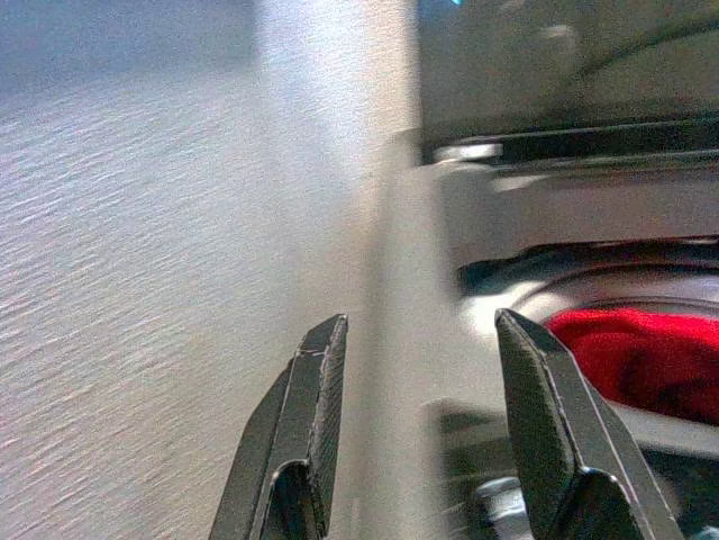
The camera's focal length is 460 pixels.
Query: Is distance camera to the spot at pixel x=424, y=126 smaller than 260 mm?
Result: No.
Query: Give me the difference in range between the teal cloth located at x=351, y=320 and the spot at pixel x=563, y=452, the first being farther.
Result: I can't spot any teal cloth.
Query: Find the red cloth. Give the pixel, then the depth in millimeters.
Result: x=640, y=361, 280 mm
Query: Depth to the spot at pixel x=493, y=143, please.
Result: Approximately 422 mm.
